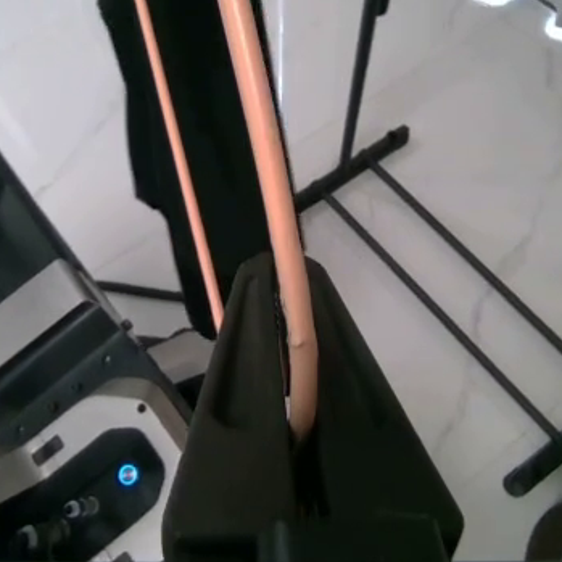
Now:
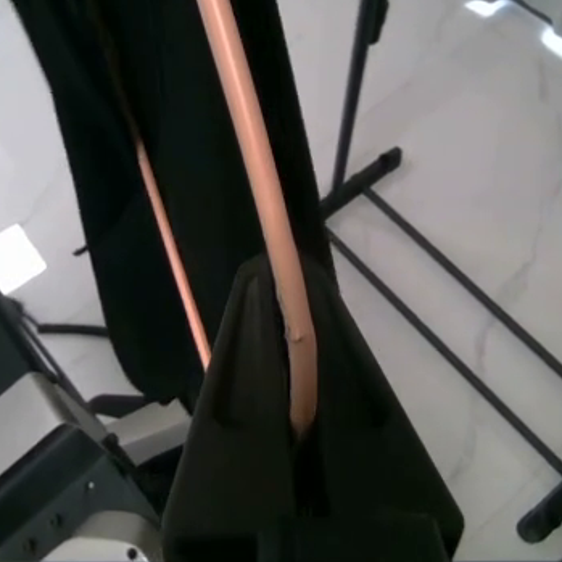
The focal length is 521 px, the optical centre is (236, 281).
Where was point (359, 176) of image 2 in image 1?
[367, 151]
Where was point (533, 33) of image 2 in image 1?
[540, 22]
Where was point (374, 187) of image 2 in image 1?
[381, 163]
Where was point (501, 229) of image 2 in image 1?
[502, 206]
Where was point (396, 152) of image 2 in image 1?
[404, 130]
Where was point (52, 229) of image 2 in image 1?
[77, 190]
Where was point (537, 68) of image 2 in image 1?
[544, 56]
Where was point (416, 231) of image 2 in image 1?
[419, 205]
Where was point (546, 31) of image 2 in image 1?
[550, 20]
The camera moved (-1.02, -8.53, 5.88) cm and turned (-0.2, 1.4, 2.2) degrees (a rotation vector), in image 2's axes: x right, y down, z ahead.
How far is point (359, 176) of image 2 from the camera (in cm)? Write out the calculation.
Same point in image 1: (367, 151)
Lens distortion: small
Without the rotation = (367, 151) rotated by (0.2, -1.4, -2.2) degrees = (349, 145)
Parallax in y = 145 - 176 = -31 px
Pixels from centre = 145 - 281 = -136 px
Depth = (focal length * move down - pixels from centre * move ahead) / parallax = (521 * (-8.53) - (-136) * 5.88) / (-31) = (-4444.13 - (-799.68)) / (-31) = -3644.45 / (-31) = 117.6 cm
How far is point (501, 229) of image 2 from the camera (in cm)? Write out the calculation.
Same point in image 1: (502, 206)
Lens distortion: small
Without the rotation = (502, 206) rotated by (0.2, -1.4, -2.2) degrees = (483, 195)
Parallax in y = 195 - 229 = -34 px
Pixels from centre = 195 - 281 = -86 px
Depth = (focal length * move down - pixels from centre * move ahead) / parallax = (521 * (-8.53) - (-86) * 5.88) / (-34) = (-4444.13 - (-505.68)) / (-34) = -3938.45 / (-34) = 115.8 cm
